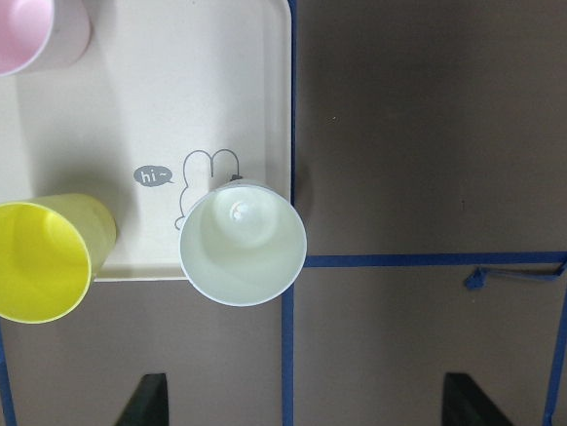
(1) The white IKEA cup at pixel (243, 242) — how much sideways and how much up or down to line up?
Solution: Left 3.9 cm; up 1.8 cm.
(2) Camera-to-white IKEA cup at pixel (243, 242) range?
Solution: 35.7 cm.
